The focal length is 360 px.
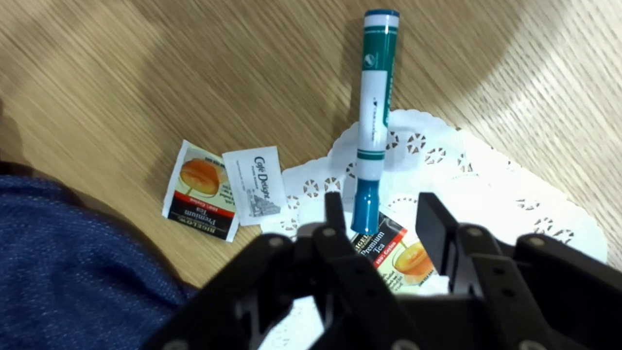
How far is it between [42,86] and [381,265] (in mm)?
273

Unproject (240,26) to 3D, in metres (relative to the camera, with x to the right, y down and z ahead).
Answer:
(-0.046, -0.094, 0.224)

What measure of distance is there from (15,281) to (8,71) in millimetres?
148

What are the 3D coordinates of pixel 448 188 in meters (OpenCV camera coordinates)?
(0.091, 0.008, 0.240)

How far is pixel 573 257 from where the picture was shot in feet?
0.362

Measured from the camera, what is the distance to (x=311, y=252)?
12.2cm

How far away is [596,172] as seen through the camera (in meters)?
0.228

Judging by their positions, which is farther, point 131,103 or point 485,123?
point 131,103

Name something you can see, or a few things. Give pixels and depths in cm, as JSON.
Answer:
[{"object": "marker", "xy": [374, 112], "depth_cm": 21.0}]

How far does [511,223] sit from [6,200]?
0.347 meters

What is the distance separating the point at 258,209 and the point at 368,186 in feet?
0.279

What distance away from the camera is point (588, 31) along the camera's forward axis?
0.666 ft

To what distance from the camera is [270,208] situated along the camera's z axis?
26.0cm

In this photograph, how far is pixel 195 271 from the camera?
0.285m

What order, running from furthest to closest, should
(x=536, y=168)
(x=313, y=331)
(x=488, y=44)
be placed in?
(x=313, y=331) > (x=536, y=168) > (x=488, y=44)

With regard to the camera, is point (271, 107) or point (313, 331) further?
point (313, 331)

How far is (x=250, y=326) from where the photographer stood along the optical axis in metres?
0.099

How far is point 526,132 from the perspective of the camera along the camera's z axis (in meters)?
0.224
